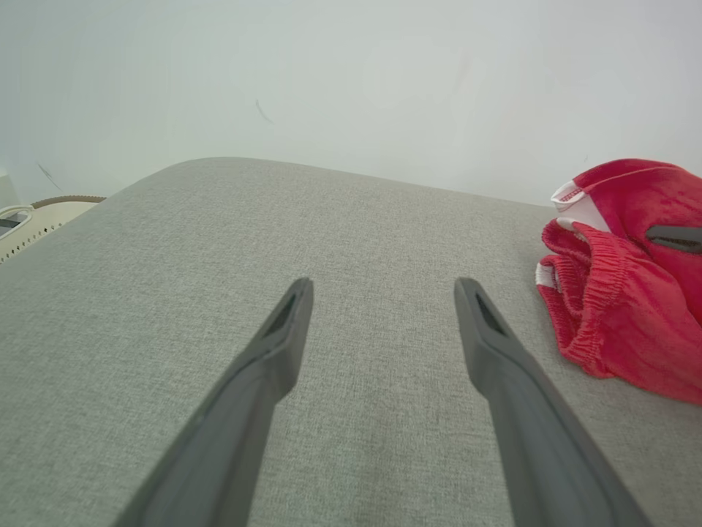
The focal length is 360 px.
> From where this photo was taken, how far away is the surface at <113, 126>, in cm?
62 cm.
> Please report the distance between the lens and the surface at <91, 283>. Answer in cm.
24 cm.
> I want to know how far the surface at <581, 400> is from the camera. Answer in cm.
18 cm.
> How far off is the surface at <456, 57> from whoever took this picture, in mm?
472 mm.
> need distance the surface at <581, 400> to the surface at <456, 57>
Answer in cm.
46 cm.
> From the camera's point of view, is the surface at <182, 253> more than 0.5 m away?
No.
